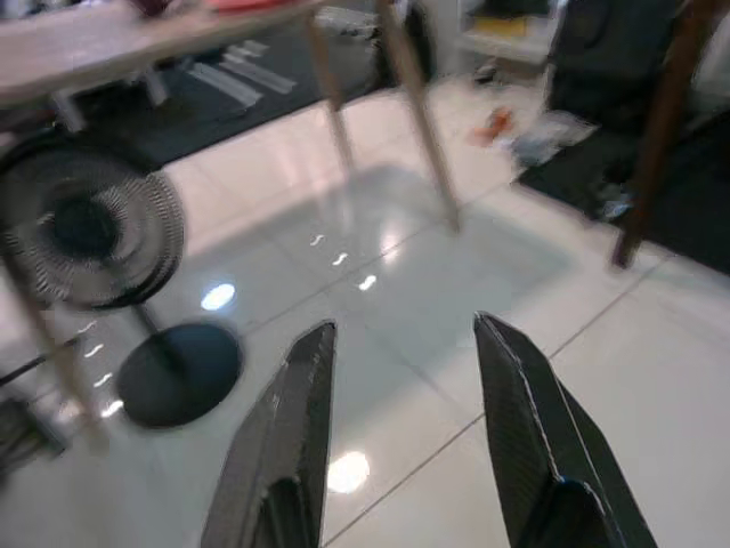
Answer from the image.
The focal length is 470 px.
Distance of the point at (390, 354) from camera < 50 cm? no
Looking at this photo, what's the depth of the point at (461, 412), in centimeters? 90.9 cm from the camera.
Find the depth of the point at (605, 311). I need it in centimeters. The depth is 104.5 cm.
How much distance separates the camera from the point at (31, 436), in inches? Depth: 38.8 in.
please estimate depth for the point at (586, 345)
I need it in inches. The depth is 38.6 in.
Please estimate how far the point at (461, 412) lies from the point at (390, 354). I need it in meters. It's about 0.204 m.
